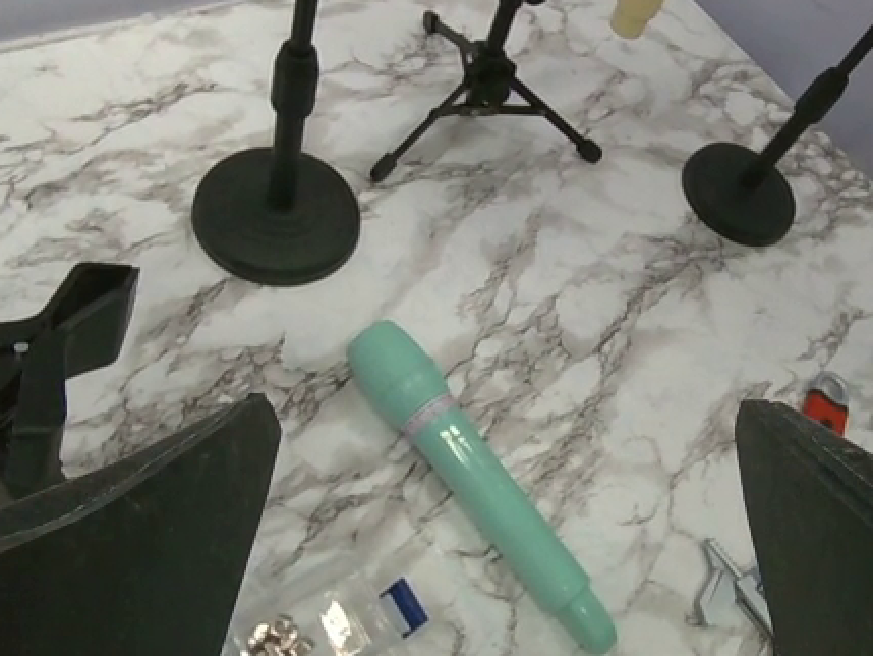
From the camera's view, to catch the black clamp before it topples sideways into the teal microphone, put the support on its right or left side?
right

If the black clamp were pushed to the left in the image, would it end up nearer the photo's centre?
no

Suppose the teal microphone and the black clamp were aligned directly in front of the lens, one behind the other. Which would be hidden, the teal microphone or the black clamp?
the teal microphone

To make the black clamp as far from the camera as the teal microphone, which way would the black clamp need to move, toward the camera or away from the camera?
away from the camera

Using the usual image convention with the origin at the top-left corner, which has a greater row index: the black clamp or the teal microphone?
the teal microphone

Once the picture is rotated 180 degrees, which would have the larger top-origin y pixel value, the teal microphone or the black clamp?
the black clamp

